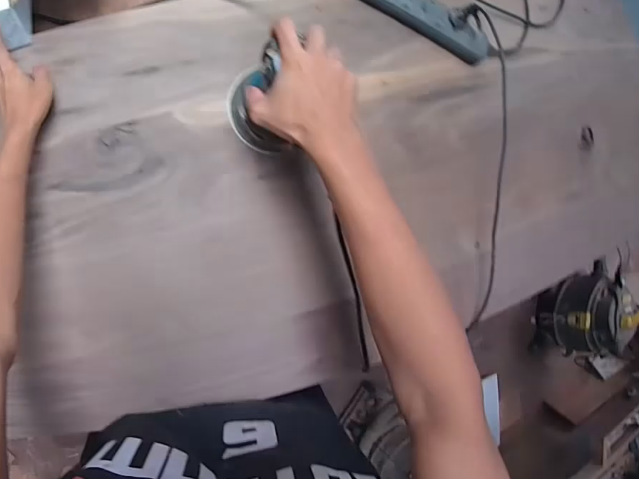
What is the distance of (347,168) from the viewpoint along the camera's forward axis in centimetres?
38.0

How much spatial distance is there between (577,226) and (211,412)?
2.330ft

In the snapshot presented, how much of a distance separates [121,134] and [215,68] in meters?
0.151

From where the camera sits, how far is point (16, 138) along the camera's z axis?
1.253 feet

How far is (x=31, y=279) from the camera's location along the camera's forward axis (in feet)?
1.494

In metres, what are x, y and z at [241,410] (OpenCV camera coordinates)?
(-0.085, 0.212, 0.507)

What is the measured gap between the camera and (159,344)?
482mm

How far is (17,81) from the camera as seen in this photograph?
1.275 feet

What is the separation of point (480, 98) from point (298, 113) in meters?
0.389

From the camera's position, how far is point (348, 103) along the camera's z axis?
40.3 cm

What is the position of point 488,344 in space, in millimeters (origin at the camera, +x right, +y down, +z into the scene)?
(679, 417, 1614)

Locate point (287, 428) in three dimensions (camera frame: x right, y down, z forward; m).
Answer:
(-0.026, 0.211, 0.461)

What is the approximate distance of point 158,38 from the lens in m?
0.516

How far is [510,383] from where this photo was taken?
5.203ft

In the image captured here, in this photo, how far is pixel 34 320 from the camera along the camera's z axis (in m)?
0.455
